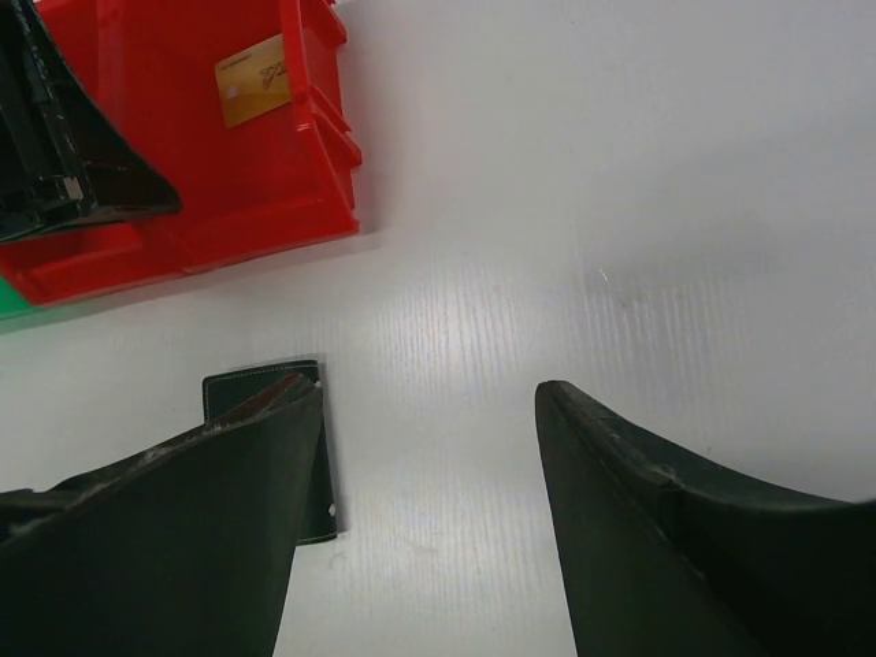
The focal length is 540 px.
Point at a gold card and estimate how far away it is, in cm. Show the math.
Location: (251, 78)
Edge pixels: (241, 52), (267, 111)
Apparent span = sqrt((267 - 241)^2 + (111 - 52)^2) = 64 px
Physical span ≈ 4.5 cm
Depth = focal length * physical span / apparent span = 540 * 4.5 / 64 = 38.0 cm
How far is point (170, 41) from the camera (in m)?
0.333
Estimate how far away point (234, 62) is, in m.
0.359
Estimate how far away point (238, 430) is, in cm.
9.8
